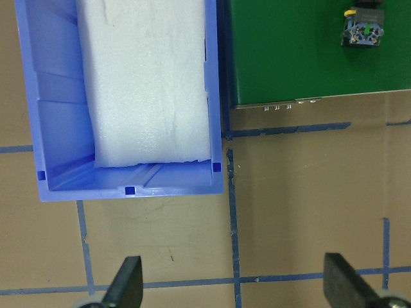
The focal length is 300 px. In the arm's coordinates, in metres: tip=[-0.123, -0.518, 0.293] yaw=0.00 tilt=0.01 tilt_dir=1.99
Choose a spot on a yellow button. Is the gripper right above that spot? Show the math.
Yellow button: pixel (363, 29)
Where the gripper would land: (220, 192)
Gap right in the image: about 0.173 m
Gap up in the image: about 0.181 m
Image right, in the arm's axes = (cos(yaw), sin(yaw)) = (cos(0.00), sin(0.00)) = (1.000, 0.000)
Image up, in the arm's axes = (-sin(yaw), cos(yaw)) = (0.000, 1.000)
Move = gap right * image right + gap up * image up = 0.173 * (1.000, 0.000) + 0.181 * (0.000, 1.000) = (0.173, 0.181) m
Goal = tip + move = (-0.123, -0.518) + (0.173, 0.181) = (0.050, -0.337) m
Length of the move = sqrt(0.173^2 + 0.181^2) = 0.250 m
Lined up (within 0.02 m)? 0.250 >= 0.02, so no
